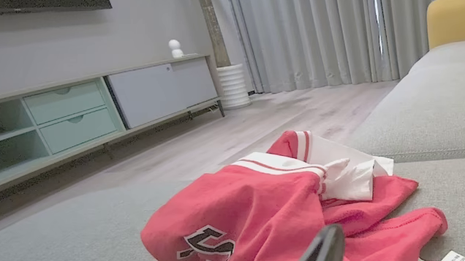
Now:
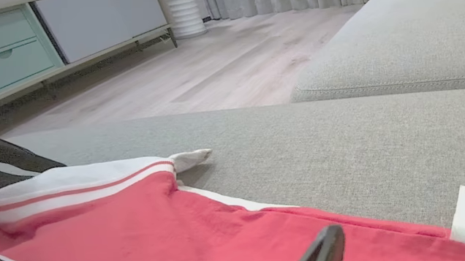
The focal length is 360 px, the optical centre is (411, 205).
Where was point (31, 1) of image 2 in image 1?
[104, 75]
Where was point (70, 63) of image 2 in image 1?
[131, 128]
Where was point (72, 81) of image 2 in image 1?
[129, 144]
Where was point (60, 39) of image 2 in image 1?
[124, 107]
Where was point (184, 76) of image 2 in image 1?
[230, 142]
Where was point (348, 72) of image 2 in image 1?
[389, 141]
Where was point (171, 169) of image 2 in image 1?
moved
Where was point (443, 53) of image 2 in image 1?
out of view
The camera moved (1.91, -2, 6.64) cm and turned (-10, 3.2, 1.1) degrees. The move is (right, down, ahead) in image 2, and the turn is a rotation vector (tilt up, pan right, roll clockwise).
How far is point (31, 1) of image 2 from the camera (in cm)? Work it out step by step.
Same point in image 1: (104, 75)
Lens distortion: too large to triangulate
Estimated depth ≈ 162.4 cm
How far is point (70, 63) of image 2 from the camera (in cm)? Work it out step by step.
Same point in image 1: (131, 128)
Lens distortion: too large to triangulate
Estimated depth ≈ 184.0 cm
